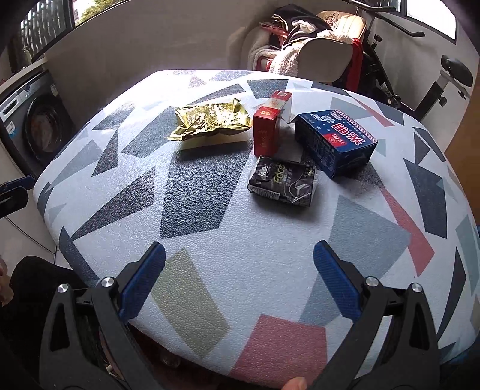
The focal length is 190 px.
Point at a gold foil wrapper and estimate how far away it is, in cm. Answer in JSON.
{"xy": [214, 118], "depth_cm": 24.4}
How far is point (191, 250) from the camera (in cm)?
15.5
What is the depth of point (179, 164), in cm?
22.1
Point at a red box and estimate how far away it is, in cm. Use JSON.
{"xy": [267, 117], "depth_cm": 17.8}
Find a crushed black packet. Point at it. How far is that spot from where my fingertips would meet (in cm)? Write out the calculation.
Where the fingertips would meet: at (241, 243), depth ≈ 12.9 cm
Crushed black packet: at (289, 182), depth ≈ 17.6 cm
Ahead = object depth − fingertip depth = 17.6 − 12.9 = 4.7 cm
Right of the fingertips ≈ 4.6 cm
Down from the fingertips ≈ -4.7 cm
Straight-line distance = √(ahead² + right² + down²) = √(4.7² + 4.6² + (-4.7)²) = 8.1 cm
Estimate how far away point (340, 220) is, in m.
0.164
